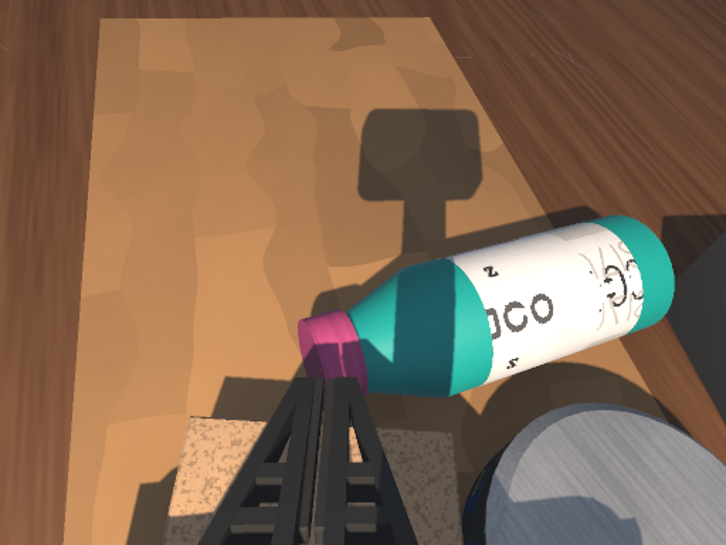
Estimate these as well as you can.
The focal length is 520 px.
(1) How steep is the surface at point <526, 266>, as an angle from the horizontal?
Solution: 4°
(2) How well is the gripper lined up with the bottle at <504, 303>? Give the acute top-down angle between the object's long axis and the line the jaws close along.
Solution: 22°
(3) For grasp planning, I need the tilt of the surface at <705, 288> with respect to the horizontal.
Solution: 90°
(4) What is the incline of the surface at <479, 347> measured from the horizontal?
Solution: 49°
